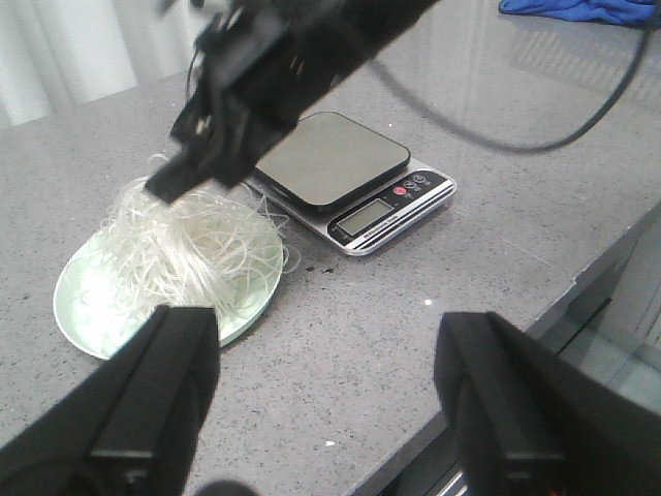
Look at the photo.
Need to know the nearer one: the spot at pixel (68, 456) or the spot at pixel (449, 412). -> The spot at pixel (68, 456).
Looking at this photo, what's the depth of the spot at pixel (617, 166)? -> 53.7 cm.
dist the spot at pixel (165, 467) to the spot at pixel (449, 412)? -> 5.5 cm.
